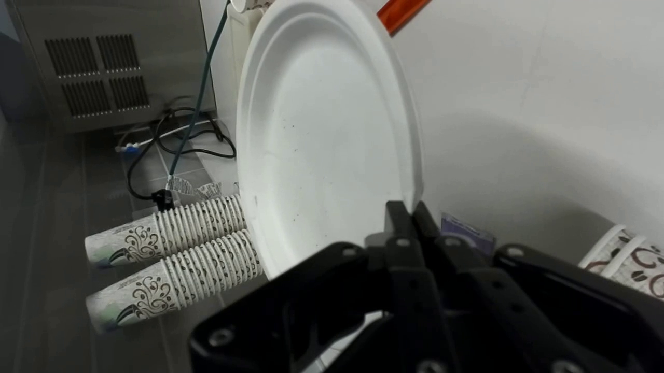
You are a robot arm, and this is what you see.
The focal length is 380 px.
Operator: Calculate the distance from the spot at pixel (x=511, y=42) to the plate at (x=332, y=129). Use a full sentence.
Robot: Measured in 3D, the distance from the spot at pixel (x=511, y=42) to the plate at (x=332, y=129) is 165 mm.
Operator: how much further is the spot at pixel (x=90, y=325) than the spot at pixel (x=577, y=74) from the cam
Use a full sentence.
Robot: Depth-wise, the spot at pixel (x=90, y=325) exceeds the spot at pixel (x=577, y=74) by 407 mm.
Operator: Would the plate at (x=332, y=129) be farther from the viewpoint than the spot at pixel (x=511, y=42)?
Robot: Nope
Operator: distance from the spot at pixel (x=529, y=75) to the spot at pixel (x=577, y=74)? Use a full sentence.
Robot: The spot at pixel (x=577, y=74) lies at a distance from the spot at pixel (x=529, y=75) of about 35 mm.
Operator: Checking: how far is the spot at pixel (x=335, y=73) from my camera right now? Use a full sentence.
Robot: From where the picture was taken, the spot at pixel (x=335, y=73) is about 230 mm away.
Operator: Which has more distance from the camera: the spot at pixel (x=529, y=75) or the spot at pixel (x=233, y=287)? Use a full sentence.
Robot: In terms of distance to the camera, between the spot at pixel (x=233, y=287) and the spot at pixel (x=529, y=75) the larger belongs to the spot at pixel (x=233, y=287).
